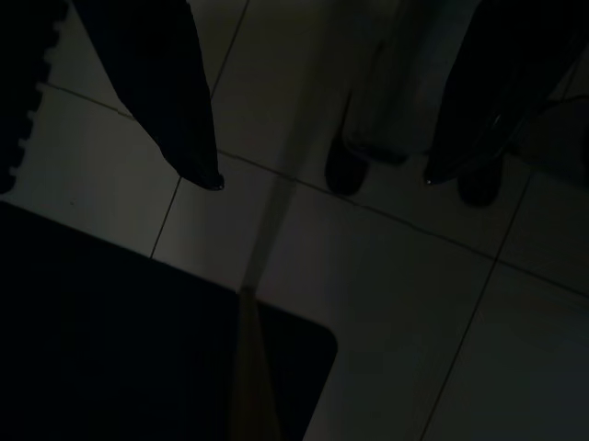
Compute the depth of pixel <225, 56> in camera coordinates. Roughly is fine. Answer: 602 mm
how far between pixel <433, 395> and pixel <225, 56>
Roughly is fine. Answer: 684 mm
How far is pixel <265, 240> located from pixel <116, 231>? Roughly is fine. Answer: 260 mm
What is the distance between the camera and pixel <252, 134>? Roughly is fine. Answer: 609 mm
Tell me the distance from the viewpoint to pixel <386, 243>. Roughly is fine. Answer: 616 mm
Depth estimate for pixel <168, 206>, please. Roughly is fine. Answer: 623 mm
Is pixel <433, 395> out past 1100 mm from the camera? Answer: nope
What's the range from the camera to pixel <265, 240>? Roughly is fine. Answer: 620 mm
